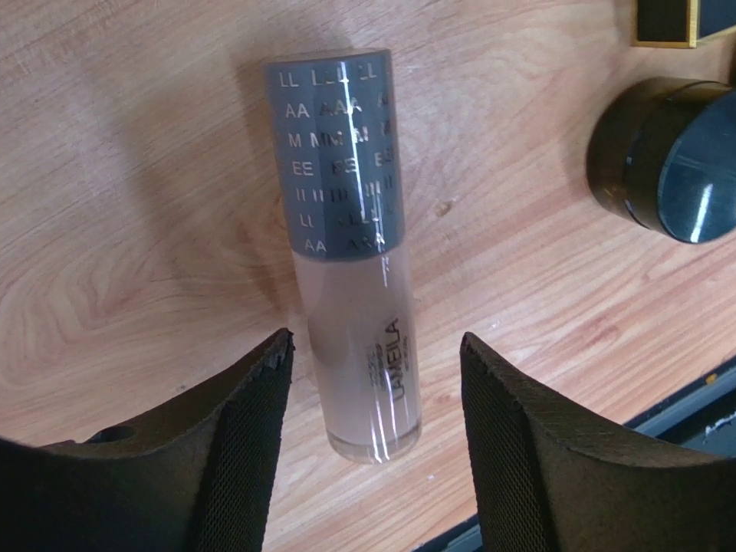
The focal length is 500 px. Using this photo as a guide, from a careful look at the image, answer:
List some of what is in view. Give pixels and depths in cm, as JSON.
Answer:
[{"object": "jar", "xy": [691, 156], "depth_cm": 13.4}, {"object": "beige tube", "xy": [352, 334], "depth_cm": 12.8}]

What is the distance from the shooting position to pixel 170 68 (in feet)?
0.40

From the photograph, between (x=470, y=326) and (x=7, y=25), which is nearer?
(x=7, y=25)

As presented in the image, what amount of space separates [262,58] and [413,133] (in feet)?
0.15

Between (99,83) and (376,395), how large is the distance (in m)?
0.10

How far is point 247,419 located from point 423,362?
0.09 meters

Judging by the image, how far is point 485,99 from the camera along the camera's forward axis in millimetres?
144

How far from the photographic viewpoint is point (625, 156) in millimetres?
146

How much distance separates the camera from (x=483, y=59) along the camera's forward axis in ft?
0.46

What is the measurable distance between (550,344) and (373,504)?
9.8 centimetres

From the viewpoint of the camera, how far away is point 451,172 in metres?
0.15

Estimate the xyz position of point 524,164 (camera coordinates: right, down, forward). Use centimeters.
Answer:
(4.9, -3.5, 15.6)

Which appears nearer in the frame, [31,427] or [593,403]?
[31,427]

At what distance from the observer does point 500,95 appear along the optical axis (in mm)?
145

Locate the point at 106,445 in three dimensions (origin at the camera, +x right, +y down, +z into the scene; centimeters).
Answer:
(-3.5, 2.3, 6.8)

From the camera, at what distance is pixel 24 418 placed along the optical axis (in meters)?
0.15

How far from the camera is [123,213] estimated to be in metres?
0.13

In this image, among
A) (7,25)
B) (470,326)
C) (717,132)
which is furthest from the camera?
(470,326)
